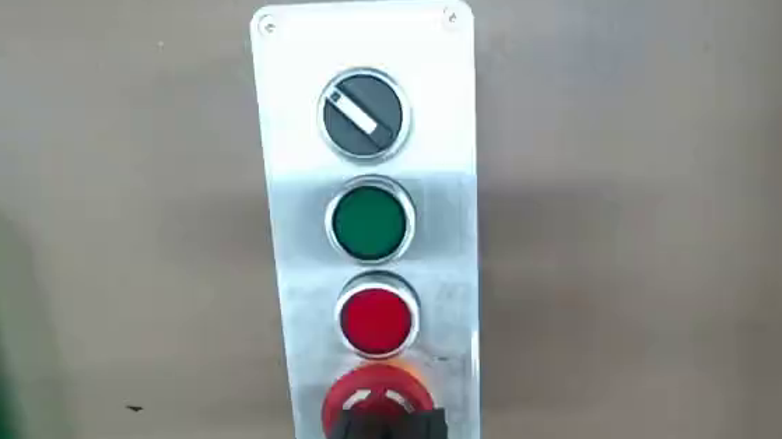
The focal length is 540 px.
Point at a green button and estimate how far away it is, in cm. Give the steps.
Position in the image: (370, 222)
Endpoints: (332, 223), (406, 223)
Apparent span = 406 - 332 = 74 px
True span ~ 2.4 cm
Depth = focal length * true span / apparent span = 540 * 2.4 / 74 = 17.5 cm
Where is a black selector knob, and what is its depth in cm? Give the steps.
Position in the image: (363, 118)
Endpoints: (348, 77), (379, 155)
Apparent span = sqrt((379 - 348)**2 + (155 - 77)**2) = 84 px
True span ~ 2.5 cm
Depth = focal length * true span / apparent span = 540 * 2.5 / 84 = 16.1 cm
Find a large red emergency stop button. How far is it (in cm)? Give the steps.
Position in the image: (388, 390)
Endpoints: (324, 405), (420, 382)
Apparent span = sqrt((420 - 324)**2 + (405 - 382)**2) = 99 px
True span ~ 3.2 cm
Depth = focal length * true span / apparent span = 540 * 3.2 / 99 = 17.5 cm
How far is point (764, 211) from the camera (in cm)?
25.0
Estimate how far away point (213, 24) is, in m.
0.231
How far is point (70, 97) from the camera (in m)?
0.239
